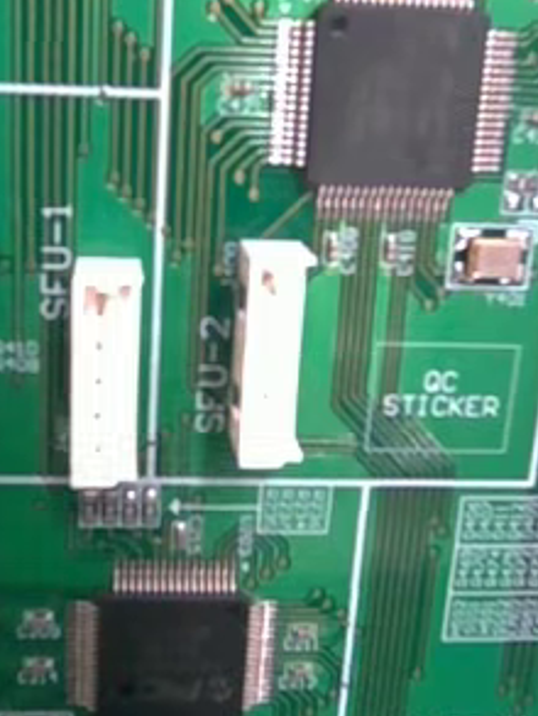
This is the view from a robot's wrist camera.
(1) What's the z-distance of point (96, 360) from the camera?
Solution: 5.7 cm.
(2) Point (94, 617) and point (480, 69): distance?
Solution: 4.1 cm.
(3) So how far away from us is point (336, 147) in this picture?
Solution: 5.6 cm.
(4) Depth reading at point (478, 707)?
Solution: 7.0 cm.
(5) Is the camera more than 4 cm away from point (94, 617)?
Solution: Yes.
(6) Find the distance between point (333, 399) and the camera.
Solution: 6.1 cm.
